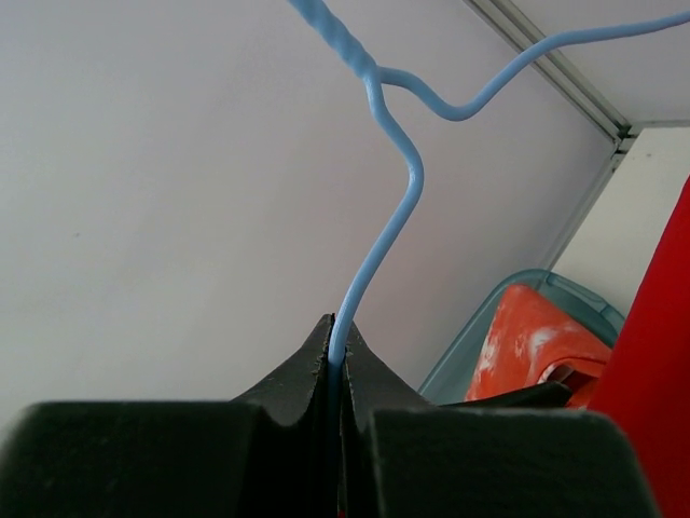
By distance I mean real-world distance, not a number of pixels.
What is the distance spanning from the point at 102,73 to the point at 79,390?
42.7 cm

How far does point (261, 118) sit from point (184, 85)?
10.1 cm

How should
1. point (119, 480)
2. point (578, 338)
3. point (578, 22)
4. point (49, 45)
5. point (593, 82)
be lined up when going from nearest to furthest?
point (119, 480) < point (578, 338) < point (49, 45) < point (578, 22) < point (593, 82)

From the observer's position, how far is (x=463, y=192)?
68.6cm

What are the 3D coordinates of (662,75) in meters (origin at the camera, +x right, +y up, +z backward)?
(0.428, 0.252, -0.562)

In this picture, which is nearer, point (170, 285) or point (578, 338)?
point (578, 338)

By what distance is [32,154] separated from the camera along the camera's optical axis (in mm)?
500

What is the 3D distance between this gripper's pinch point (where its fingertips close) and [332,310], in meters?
0.53

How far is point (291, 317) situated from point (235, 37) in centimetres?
39.7

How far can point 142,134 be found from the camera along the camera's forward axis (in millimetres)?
529

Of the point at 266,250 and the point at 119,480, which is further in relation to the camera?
the point at 266,250

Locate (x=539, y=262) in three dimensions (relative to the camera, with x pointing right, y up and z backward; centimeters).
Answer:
(35.3, 0.0, -76.3)

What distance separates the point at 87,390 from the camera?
1.962 ft

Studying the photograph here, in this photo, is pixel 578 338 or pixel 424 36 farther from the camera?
pixel 424 36

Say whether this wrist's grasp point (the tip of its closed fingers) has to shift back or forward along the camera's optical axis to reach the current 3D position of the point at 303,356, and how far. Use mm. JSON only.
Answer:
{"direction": "back", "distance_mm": 46}

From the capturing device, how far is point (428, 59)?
0.61 metres

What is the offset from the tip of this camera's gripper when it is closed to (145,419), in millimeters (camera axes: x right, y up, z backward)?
(-12, 8, 116)

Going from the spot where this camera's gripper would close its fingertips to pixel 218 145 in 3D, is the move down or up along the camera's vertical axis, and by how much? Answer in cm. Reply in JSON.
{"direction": "up", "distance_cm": 17.6}

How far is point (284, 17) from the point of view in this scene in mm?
539

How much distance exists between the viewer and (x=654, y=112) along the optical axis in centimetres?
64.3

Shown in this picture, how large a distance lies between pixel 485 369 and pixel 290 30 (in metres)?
0.54

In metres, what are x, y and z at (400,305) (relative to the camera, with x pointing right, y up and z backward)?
(0.093, -0.073, -0.710)

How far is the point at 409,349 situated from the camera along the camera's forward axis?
0.74 metres

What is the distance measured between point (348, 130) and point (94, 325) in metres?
0.45

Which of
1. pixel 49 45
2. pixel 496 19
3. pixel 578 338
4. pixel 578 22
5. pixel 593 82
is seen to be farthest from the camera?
pixel 593 82

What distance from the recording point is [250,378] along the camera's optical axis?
0.67 meters

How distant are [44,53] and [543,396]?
60.0cm
